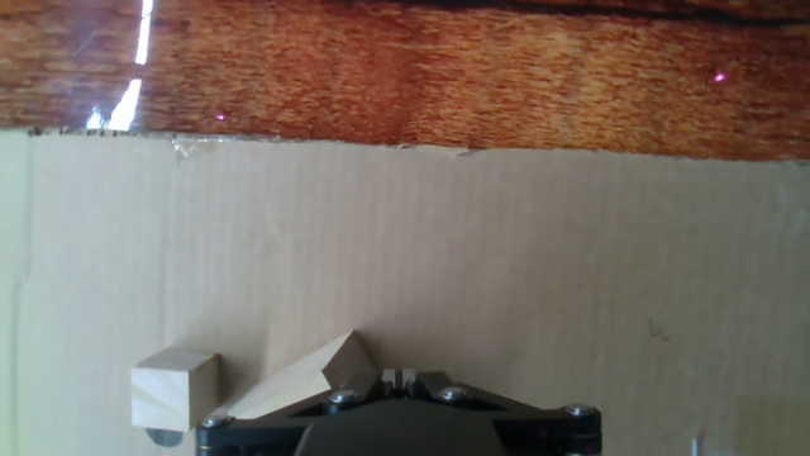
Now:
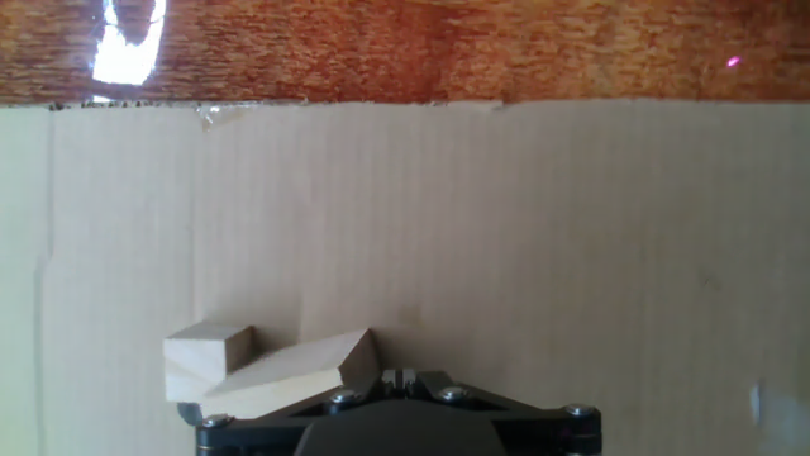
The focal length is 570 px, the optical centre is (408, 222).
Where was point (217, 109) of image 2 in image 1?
[191, 142]
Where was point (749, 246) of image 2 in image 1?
[701, 298]
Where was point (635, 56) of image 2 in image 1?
[599, 107]
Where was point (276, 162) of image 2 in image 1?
[247, 196]
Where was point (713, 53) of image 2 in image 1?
[675, 108]
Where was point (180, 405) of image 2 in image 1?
[148, 430]
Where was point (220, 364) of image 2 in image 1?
[185, 394]
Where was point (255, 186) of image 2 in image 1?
[226, 219]
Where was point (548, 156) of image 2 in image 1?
[511, 202]
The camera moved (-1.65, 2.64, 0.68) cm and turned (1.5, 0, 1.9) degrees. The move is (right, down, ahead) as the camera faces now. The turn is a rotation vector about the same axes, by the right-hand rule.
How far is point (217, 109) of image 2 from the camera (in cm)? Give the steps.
Same point in image 1: (191, 142)
Lens distortion: small
Corrected for the turn = (191, 142) rotated by (-1.5, 0, -1.9) degrees = (189, 164)
Parallax in y = 164 - 109 = 55 px
Pixels from centre = 164 - 222 = -58 px
Depth = (focal length · move down - pixels from centre · move ahead) / parallax = (570 · 2.64 - (-58) · 0.68) / 55 = (1504.8 - (-39.44)) / 55 = 1544.24 / 55 = 28.1 cm
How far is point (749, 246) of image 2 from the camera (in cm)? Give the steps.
Same point in image 1: (701, 298)
Lens distortion: small
Corrected for the turn = (701, 298) rotated by (-1.5, 0, -1.9) degrees = (705, 303)
Parallax in y = 303 - 246 = 57 px
Pixels from centre = 303 - 222 = 81 px
Depth = (focal length · move down - pixels from centre · move ahead) / parallax = (570 · 2.64 - 81 · 0.68) / 57 = (1504.8 - 55.08) / 57 = 1449.72 / 57 = 25.4 cm
